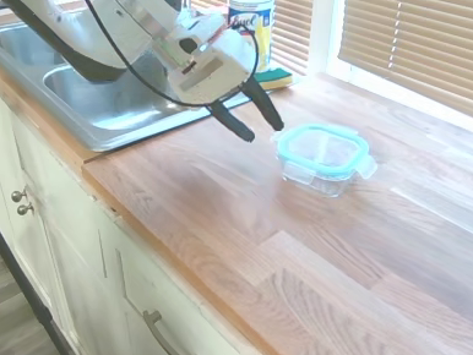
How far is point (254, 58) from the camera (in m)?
0.70
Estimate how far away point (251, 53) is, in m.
0.70
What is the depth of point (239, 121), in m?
0.83
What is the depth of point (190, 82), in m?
0.80
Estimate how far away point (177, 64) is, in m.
0.74
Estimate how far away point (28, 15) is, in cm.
53.6
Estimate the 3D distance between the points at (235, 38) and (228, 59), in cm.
3.4
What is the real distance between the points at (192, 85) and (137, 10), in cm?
20.0
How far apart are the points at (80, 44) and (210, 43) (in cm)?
17.9
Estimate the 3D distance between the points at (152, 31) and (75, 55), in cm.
10.4
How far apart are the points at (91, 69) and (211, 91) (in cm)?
20.8
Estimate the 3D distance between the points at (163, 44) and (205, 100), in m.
0.13
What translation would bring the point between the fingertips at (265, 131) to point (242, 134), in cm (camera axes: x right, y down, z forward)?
-3.8, 0.4, 2.6
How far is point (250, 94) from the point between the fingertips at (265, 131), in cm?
9.0
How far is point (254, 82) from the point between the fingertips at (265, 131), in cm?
10.0
